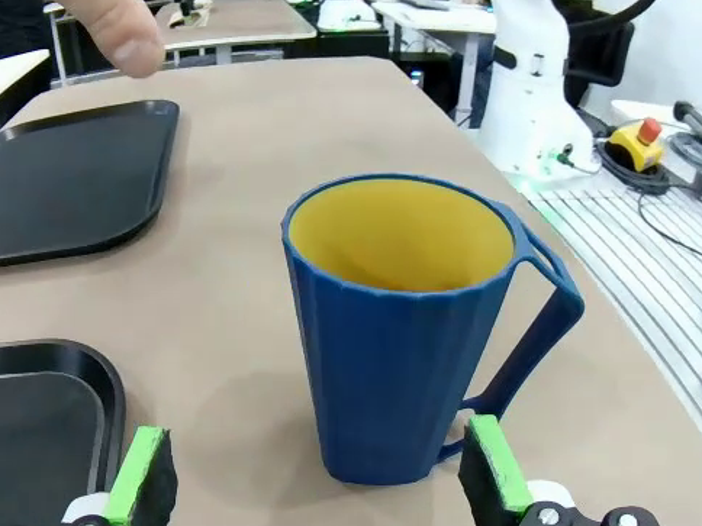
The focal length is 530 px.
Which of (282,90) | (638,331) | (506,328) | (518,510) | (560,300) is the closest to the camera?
(518,510)

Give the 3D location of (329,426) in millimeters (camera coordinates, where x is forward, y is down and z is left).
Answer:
(196, 63, 8)

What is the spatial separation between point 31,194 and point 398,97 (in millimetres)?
457

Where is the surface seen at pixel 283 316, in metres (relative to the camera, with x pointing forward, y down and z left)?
(0.310, 0.032, 0.040)

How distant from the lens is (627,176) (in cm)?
81.3

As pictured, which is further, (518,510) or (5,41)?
(5,41)

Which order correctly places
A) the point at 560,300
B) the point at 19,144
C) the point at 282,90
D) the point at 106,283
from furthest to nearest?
the point at 282,90, the point at 19,144, the point at 106,283, the point at 560,300

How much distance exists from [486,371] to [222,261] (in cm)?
19.0

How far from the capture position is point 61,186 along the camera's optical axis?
448 mm

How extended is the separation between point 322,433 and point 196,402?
80 millimetres

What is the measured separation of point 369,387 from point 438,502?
8.3cm

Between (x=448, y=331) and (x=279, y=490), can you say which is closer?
(x=448, y=331)

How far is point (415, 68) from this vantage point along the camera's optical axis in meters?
2.82

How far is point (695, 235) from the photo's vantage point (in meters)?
0.70

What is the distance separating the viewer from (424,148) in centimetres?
52.5

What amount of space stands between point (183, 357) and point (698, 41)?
308.8 cm

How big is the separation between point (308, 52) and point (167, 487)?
1.83 meters

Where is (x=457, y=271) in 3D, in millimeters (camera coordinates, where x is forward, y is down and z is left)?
(204, 3, -42)

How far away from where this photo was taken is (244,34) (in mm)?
1631

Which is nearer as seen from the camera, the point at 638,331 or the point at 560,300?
the point at 560,300

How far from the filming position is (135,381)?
0.26 metres

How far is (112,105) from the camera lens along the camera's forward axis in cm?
65.9

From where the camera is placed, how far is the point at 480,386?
27.0 cm
